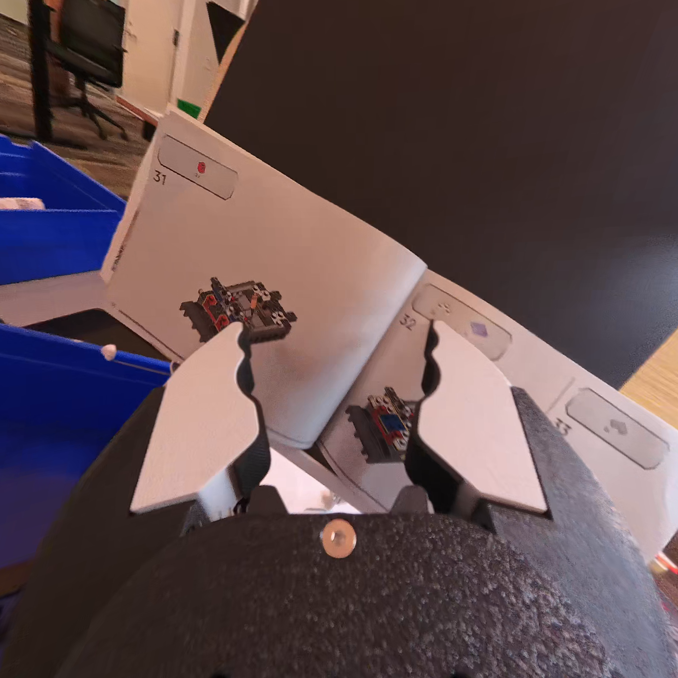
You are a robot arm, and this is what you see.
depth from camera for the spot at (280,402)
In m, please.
0.164 m
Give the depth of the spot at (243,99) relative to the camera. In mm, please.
166 mm
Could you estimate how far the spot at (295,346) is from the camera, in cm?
15.7 cm
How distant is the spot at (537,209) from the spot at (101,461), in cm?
20.1 cm
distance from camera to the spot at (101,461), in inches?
2.6 in
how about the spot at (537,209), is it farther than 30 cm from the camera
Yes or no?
no
